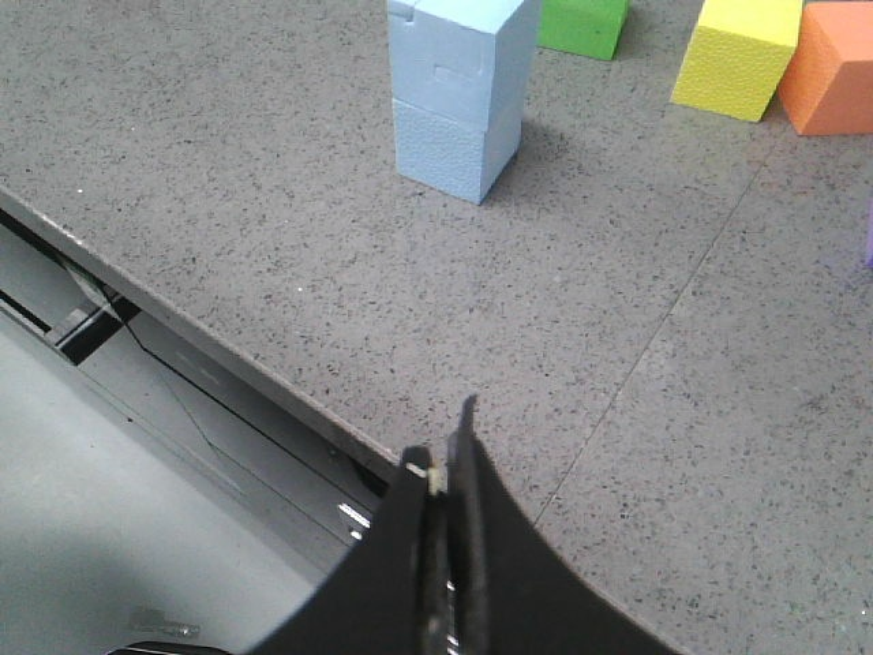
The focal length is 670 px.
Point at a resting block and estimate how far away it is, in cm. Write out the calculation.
Pixel: (744, 40)
Edge pixels: (692, 36), (784, 66)
Apparent size = sqrt((784 - 692)^2 + (66 - 36)^2) = 97 px
Physical size ≈ 5.9 cm
Distance = focal length * physical size / apparent size = 670 * 5.9 / 97 = 40.8 cm
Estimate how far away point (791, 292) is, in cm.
38.2
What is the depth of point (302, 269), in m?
0.390
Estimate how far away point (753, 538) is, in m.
0.306
